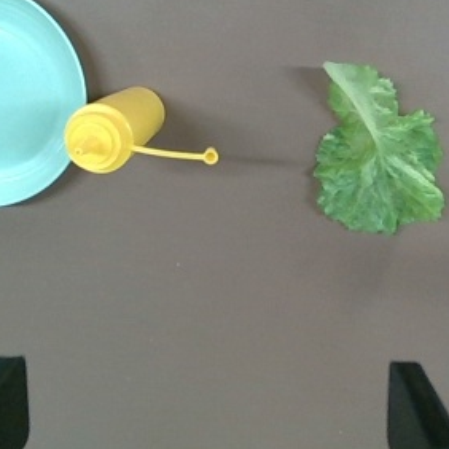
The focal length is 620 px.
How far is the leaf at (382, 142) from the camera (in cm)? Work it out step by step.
True size ≈ 13.8 cm
Endpoints: (375, 232), (388, 80)
Size in the image = sqrt((388 - 375)^2 + (232 - 80)^2) = 153 px
Distance from the camera = focal length * true size / size in the image = 620 * 13.8 / 153 = 55.9 cm
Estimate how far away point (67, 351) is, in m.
0.604
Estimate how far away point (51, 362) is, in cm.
60.7
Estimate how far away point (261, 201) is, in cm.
56.7
